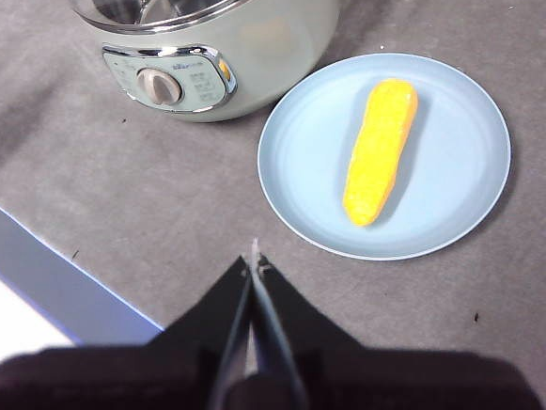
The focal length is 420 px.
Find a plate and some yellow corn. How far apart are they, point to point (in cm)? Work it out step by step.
Plate: at (455, 161), depth: about 35.0 cm
Yellow corn: at (392, 103), depth: about 35.0 cm
Offset in the image plane: about 7.0 cm
Depth offset = 35.0 - 35.0 = 0.0 cm
Distance = sqrt(offset in the image plane^2 + depth offset^2) = sqrt(7.0^2 + 0.0^2) = 7.0 cm
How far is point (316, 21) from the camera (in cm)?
37.6
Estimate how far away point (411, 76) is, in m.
0.392
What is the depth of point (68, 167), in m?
0.466
